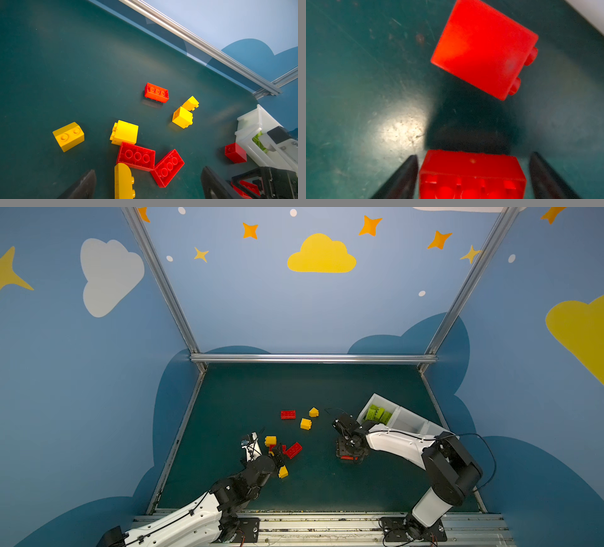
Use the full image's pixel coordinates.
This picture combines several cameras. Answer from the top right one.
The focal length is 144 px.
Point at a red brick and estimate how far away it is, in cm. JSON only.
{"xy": [472, 185], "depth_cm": 8.3}
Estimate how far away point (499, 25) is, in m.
0.065
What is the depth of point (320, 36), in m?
0.095
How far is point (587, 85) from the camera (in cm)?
10.2
